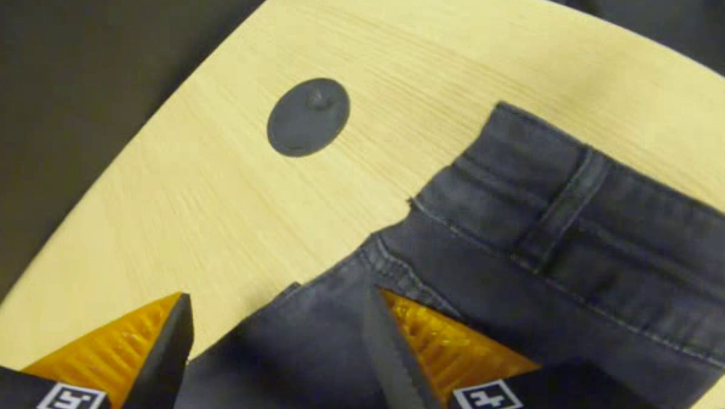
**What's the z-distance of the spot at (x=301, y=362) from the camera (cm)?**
15.5cm.

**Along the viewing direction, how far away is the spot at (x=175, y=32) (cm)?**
26.8cm.

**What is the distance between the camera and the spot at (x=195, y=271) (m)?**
0.208m.

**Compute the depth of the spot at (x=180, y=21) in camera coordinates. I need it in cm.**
26.3cm.

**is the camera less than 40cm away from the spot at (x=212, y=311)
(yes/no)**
Yes.

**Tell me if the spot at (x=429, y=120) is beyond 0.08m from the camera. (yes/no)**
Yes.

